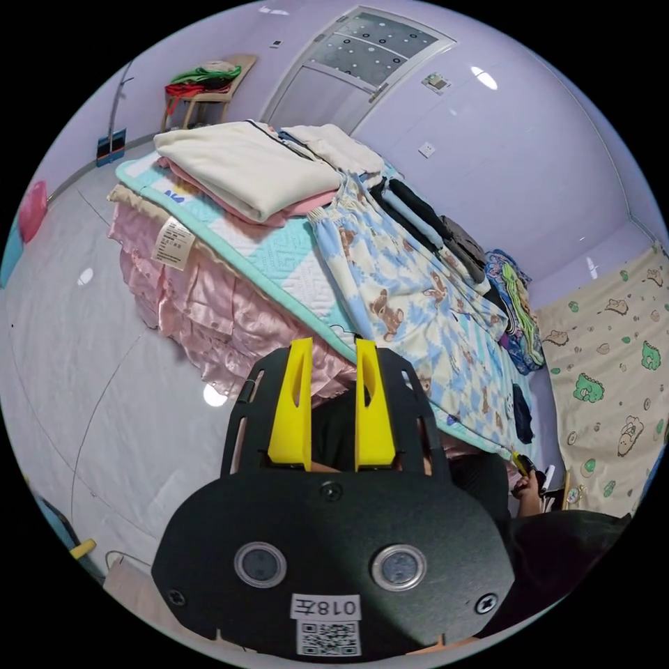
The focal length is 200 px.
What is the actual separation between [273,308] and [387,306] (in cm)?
25.8

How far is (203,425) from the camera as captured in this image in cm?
73.0

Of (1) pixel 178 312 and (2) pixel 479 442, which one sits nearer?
(1) pixel 178 312

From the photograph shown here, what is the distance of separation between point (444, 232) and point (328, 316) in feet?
3.037

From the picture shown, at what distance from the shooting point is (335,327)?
0.396m

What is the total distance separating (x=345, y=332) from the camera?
16.00 inches

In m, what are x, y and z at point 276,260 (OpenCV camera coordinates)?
(-0.117, -0.149, 0.341)

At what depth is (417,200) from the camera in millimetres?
820

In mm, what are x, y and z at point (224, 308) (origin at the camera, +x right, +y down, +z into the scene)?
(-247, -69, 381)

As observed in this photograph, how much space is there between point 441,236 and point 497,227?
1599mm

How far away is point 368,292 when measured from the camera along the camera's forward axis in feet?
1.333

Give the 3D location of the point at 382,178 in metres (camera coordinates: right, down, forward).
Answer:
(0.266, -0.956, 0.906)

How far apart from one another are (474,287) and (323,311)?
1.094 metres

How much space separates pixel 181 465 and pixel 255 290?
0.894 metres

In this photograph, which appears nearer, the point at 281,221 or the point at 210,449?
the point at 281,221

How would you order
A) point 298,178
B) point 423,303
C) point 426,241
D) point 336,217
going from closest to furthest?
point 298,178
point 336,217
point 423,303
point 426,241

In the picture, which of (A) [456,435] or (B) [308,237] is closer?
(B) [308,237]

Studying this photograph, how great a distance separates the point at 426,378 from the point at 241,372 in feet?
1.908

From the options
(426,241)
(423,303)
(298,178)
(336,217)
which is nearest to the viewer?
(298,178)

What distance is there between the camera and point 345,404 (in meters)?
0.420

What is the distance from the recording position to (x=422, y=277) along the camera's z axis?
0.639 metres

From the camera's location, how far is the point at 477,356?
0.780 metres

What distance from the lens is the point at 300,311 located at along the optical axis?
14.20 inches
